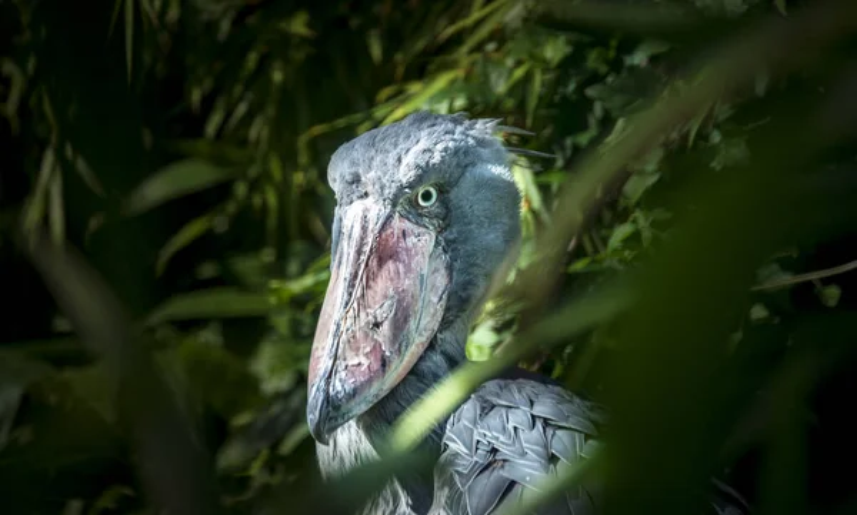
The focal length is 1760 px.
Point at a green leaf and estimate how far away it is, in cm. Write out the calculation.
Position in the image: (212, 306)
Opposite edges: (146, 317), (269, 300)
Size in the image = √((269 − 146)² + (317 − 300)²) = 124 px
Real size ≈ 12.5 cm
Depth = focal length × real size / size in the image = 1760 × 12.5 / 124 = 177.4 cm
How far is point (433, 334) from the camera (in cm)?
185.3
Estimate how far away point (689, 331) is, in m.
0.93
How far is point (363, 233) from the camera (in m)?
1.84
